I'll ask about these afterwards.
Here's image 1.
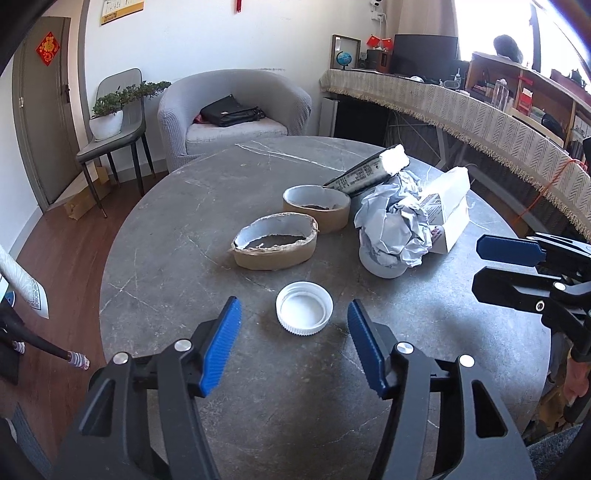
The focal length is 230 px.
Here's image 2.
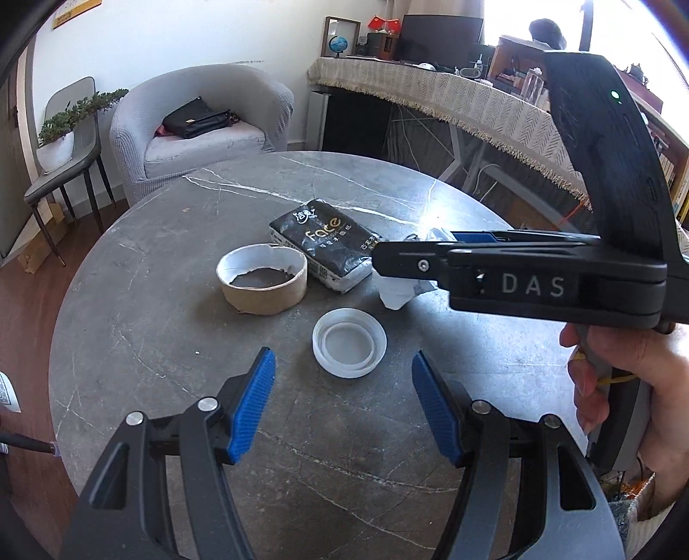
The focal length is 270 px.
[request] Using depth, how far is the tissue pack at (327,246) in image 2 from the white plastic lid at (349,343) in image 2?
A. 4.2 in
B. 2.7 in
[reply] B
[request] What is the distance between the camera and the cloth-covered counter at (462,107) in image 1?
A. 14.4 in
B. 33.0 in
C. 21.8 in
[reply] C
